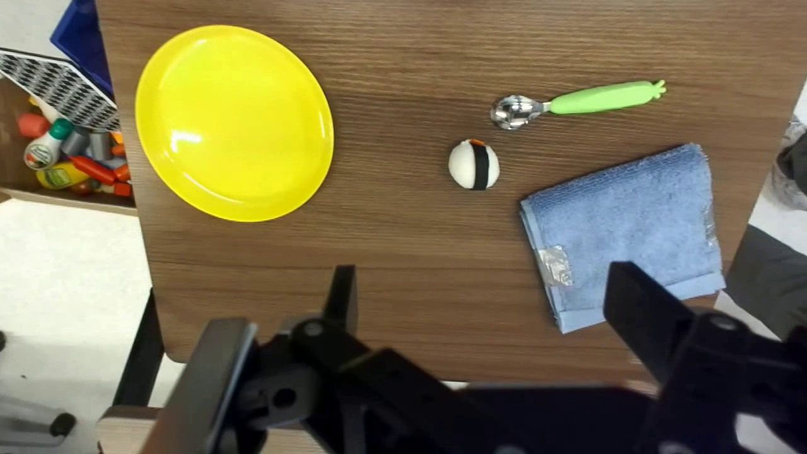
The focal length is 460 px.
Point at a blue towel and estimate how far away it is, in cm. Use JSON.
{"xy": [623, 220], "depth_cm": 46.0}
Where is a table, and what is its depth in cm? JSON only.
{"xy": [415, 252], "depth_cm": 51.0}
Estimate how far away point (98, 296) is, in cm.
150.6
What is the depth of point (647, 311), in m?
0.14
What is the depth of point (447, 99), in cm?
43.9
